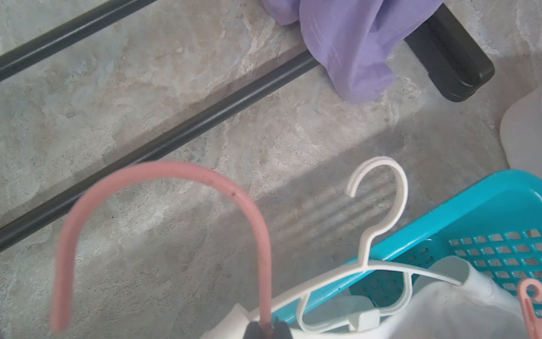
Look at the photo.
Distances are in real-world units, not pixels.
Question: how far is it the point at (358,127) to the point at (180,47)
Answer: 0.217 m

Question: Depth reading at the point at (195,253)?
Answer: 0.274 m

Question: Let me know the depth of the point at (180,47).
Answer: 0.314 m

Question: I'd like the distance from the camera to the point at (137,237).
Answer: 0.275 m

